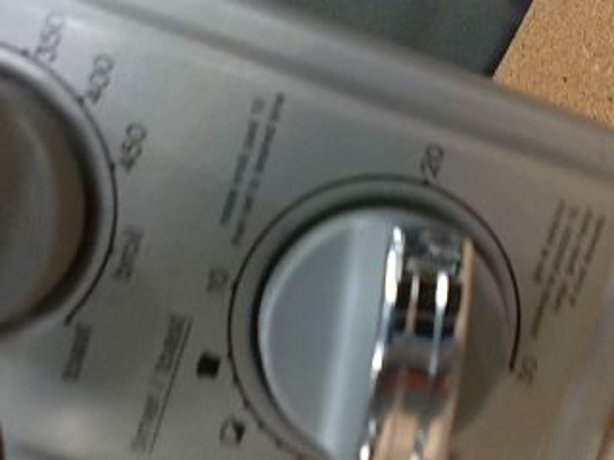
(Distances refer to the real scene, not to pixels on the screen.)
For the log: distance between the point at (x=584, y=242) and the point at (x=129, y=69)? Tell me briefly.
roughly 7.0 cm
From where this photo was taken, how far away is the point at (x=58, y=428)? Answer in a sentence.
The point at (x=58, y=428) sits about 8.4 cm away.
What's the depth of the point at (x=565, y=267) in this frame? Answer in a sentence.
It's 8.9 cm away.
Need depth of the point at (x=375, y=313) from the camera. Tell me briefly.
Looks like 7.3 cm.
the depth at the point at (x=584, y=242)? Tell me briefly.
8.8 cm, roughly.
